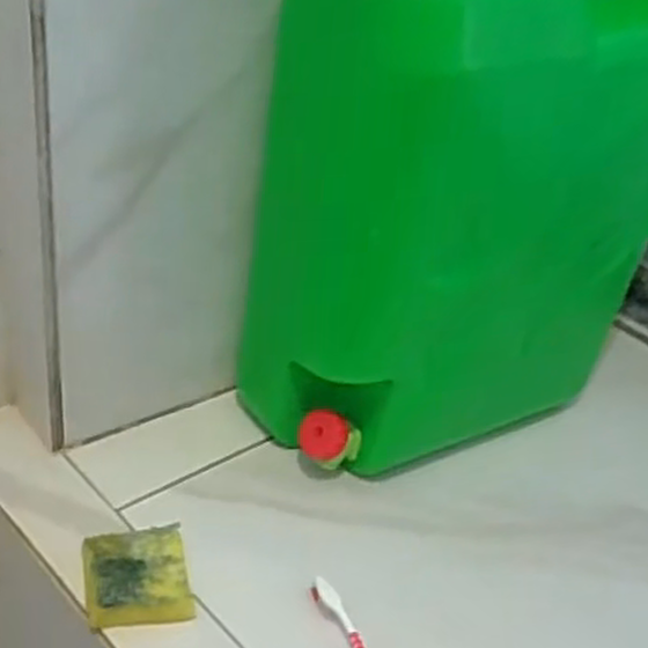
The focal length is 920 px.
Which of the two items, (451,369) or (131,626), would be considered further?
(451,369)

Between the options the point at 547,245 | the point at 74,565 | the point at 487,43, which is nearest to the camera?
the point at 487,43

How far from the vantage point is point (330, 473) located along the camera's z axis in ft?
2.48

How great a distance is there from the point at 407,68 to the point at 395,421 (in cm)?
26.6

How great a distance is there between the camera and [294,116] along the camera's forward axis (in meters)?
0.64

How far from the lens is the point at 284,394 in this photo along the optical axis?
74.5 cm

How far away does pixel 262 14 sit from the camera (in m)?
0.67

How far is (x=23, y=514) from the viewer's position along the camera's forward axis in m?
0.66

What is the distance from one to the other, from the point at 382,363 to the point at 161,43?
26.8cm

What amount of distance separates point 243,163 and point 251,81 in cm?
6.0

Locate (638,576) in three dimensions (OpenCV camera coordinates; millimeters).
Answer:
(247, 201, 733)

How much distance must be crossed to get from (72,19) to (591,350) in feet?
1.64

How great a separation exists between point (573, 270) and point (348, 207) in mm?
205

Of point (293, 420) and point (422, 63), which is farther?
point (293, 420)

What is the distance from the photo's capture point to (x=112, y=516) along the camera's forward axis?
2.215ft

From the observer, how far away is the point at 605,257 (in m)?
0.75

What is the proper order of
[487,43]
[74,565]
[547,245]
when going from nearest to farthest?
[487,43], [74,565], [547,245]

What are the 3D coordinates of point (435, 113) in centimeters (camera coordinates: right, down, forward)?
(6.6, -12.5, 59.2)

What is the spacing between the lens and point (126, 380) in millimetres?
744

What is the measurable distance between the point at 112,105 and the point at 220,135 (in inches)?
3.39

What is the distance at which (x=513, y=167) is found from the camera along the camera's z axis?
620 mm

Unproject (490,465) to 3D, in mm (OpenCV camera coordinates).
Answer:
(142, 123, 799)

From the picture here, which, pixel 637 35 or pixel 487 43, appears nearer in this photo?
pixel 487 43
